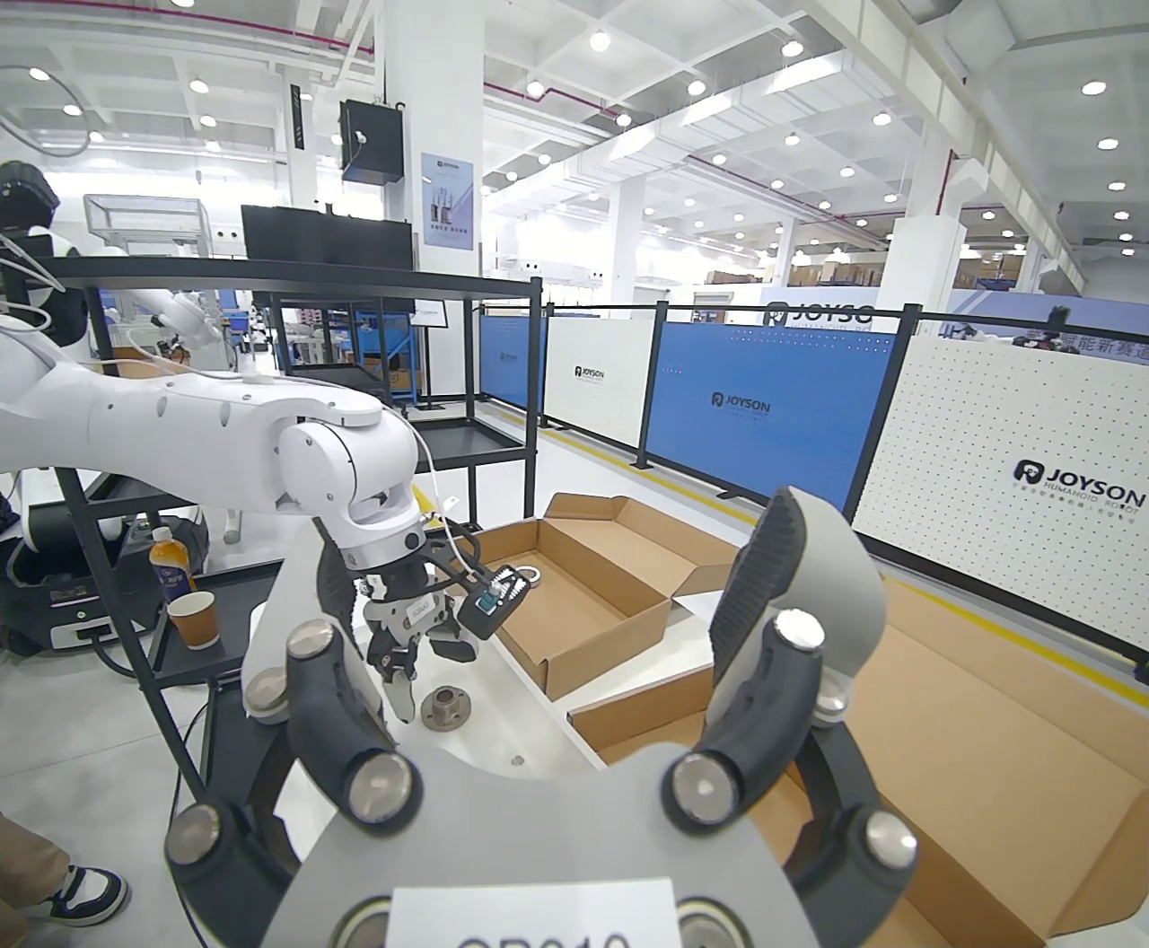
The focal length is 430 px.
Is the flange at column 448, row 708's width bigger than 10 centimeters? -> No
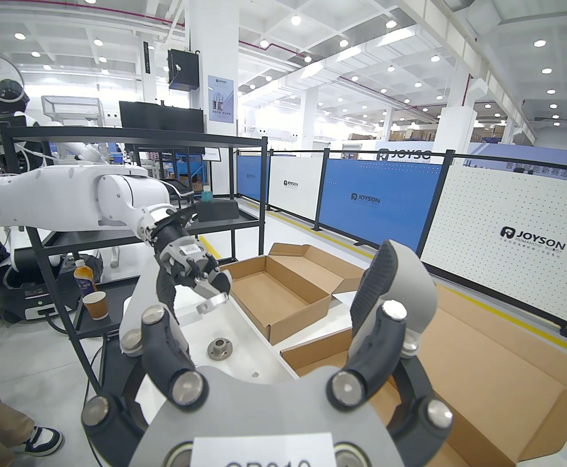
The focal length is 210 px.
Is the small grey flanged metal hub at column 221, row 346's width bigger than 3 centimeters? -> Yes
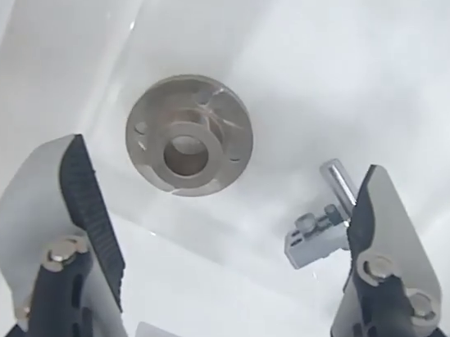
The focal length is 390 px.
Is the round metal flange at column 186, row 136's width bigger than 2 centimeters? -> Yes
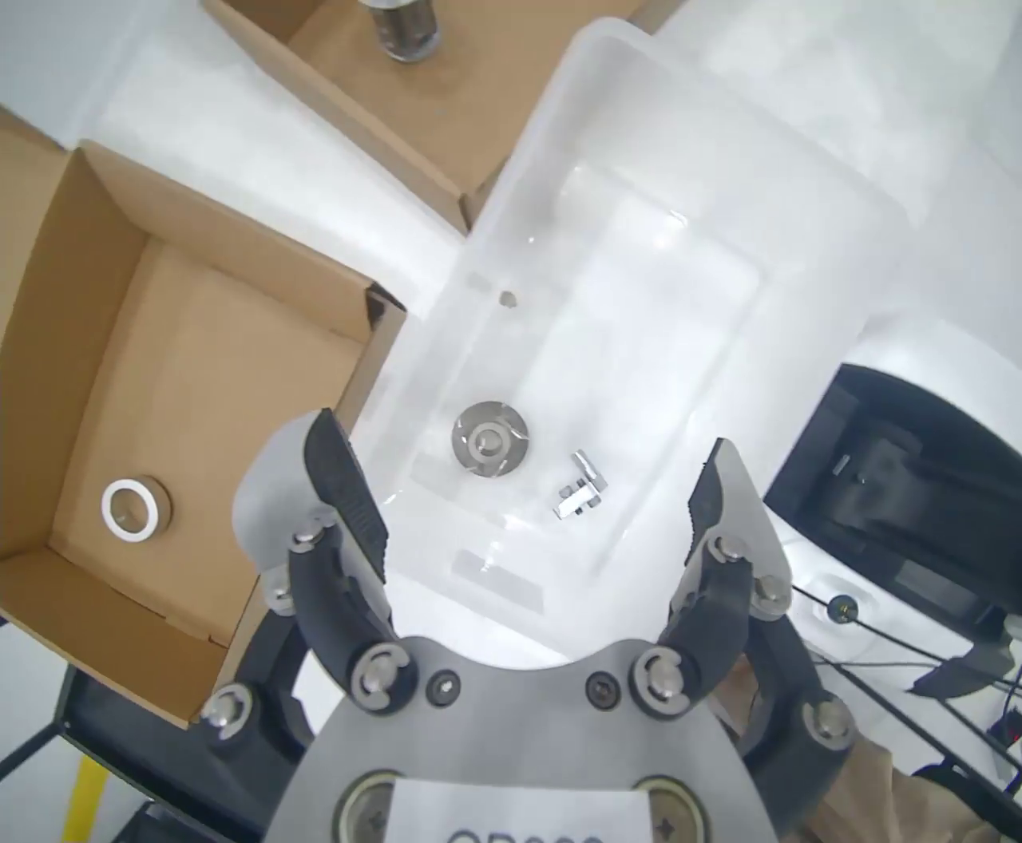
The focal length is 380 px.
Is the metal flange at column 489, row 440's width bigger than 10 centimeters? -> No
